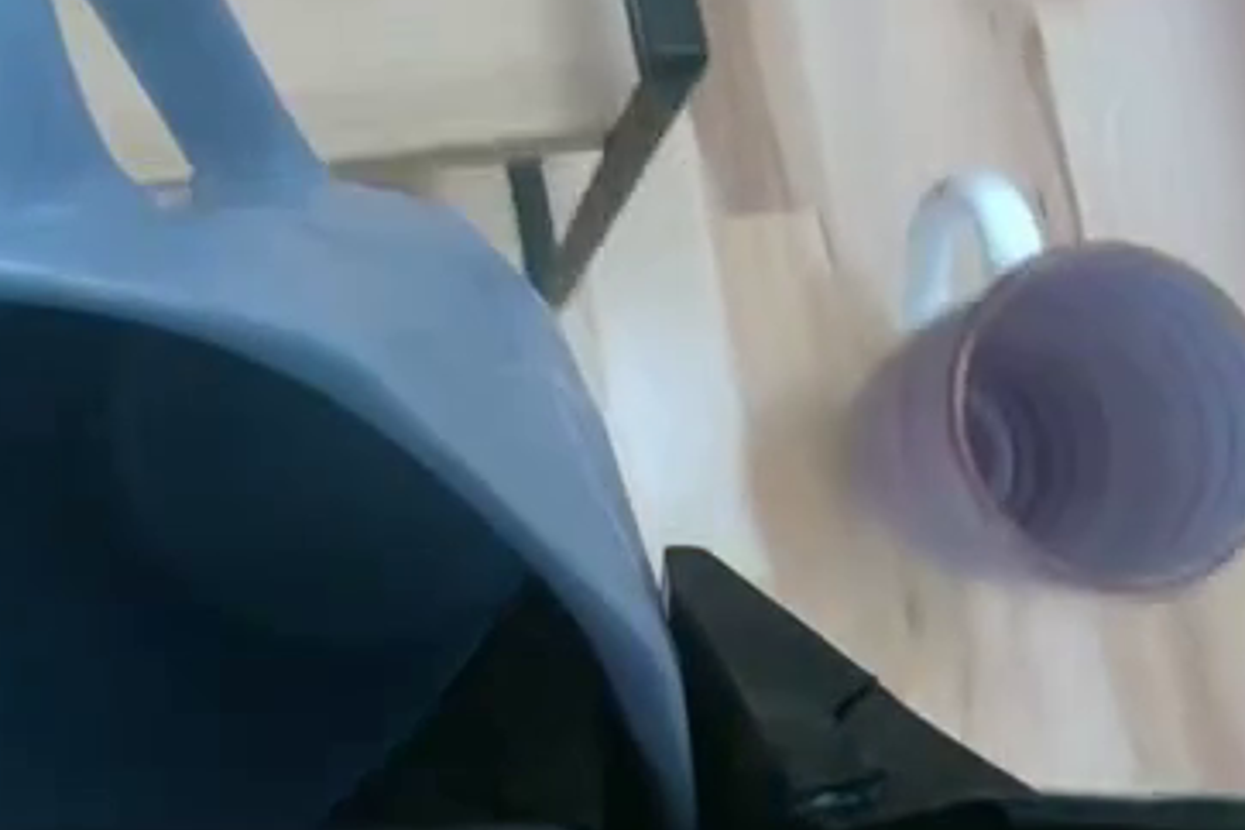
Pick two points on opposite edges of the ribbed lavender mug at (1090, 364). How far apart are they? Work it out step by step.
True span: about 8.5 cm
Endpoints: (1029, 577), (1126, 244)
Apparent span = sqrt((1126 - 1029)^2 + (577 - 244)^2) = 347 px
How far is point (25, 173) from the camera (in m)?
0.082
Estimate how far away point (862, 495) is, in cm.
36.2
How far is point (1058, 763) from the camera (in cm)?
35.5
